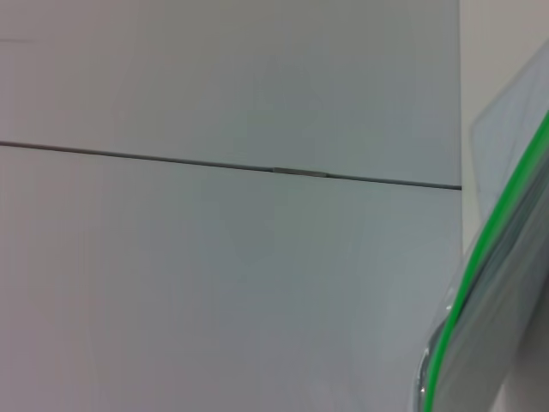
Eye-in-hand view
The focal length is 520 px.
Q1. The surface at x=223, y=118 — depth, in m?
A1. The depth is 0.418 m.

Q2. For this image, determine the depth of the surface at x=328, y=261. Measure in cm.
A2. Roughly 41.2 cm from the viewpoint.

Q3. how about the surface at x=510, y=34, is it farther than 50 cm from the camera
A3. No

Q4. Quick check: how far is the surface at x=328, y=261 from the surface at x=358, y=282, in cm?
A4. I'd say 2.9 cm.

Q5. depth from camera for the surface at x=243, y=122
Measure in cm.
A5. The camera is 41.9 cm from the surface at x=243, y=122.

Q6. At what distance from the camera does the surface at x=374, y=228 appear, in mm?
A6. About 420 mm from the camera.

